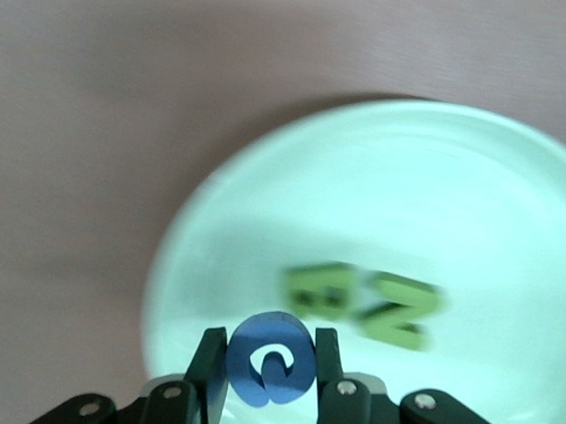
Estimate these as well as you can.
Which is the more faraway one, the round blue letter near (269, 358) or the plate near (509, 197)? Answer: The plate is the farther one.
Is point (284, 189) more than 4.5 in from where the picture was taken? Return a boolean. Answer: true
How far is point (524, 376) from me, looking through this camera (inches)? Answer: Approximately 8.0 in.
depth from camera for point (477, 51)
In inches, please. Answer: That's 6.6 in.
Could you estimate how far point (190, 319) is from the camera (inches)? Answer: I'd say 7.7 in.
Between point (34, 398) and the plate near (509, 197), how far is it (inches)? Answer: Just about 9.3 in.
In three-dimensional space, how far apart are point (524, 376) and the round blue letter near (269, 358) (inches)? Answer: ~5.0 in
